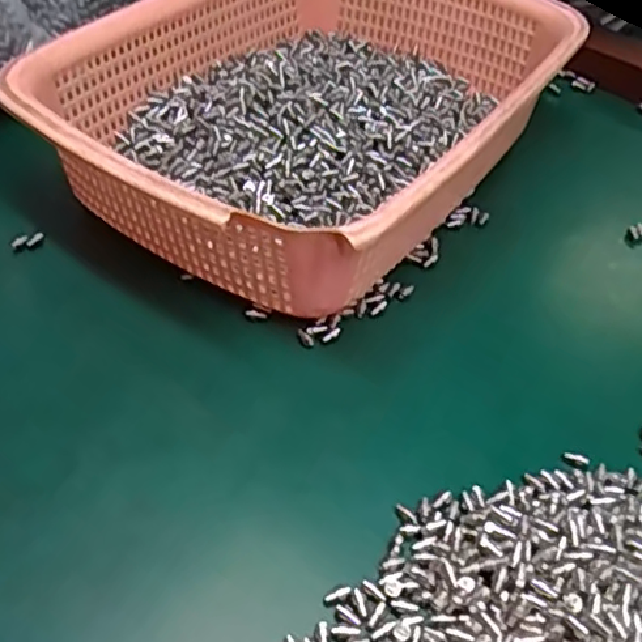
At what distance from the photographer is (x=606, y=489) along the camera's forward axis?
0.995ft

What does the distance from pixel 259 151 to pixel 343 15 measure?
0.18 m

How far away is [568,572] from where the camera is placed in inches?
10.62

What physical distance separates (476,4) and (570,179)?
0.424ft

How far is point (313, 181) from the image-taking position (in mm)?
406

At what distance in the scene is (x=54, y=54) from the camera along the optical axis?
0.39 m

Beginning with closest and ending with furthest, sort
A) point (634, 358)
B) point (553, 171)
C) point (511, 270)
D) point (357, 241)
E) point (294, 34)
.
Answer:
point (357, 241)
point (634, 358)
point (511, 270)
point (553, 171)
point (294, 34)

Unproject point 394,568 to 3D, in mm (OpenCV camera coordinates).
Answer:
(27, 90, 278)

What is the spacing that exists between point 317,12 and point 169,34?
5.21 inches

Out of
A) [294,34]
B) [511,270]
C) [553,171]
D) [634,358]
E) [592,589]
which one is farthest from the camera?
[294,34]

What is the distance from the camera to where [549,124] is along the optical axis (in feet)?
1.70

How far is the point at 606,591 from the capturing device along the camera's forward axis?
0.26m

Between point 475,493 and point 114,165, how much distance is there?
0.20 meters

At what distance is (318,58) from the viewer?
50.4 cm

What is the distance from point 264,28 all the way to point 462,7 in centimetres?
12.9

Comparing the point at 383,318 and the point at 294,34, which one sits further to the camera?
the point at 294,34

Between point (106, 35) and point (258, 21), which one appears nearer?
point (106, 35)

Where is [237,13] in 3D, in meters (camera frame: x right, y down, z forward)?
(-0.052, -0.192, 0.487)

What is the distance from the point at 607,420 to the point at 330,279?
0.14 metres

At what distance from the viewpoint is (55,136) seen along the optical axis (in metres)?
0.33

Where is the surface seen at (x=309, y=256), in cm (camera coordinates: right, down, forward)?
(-0.5, -2.7, 32.6)

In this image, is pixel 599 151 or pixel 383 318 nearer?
pixel 383 318

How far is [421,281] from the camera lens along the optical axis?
0.39m
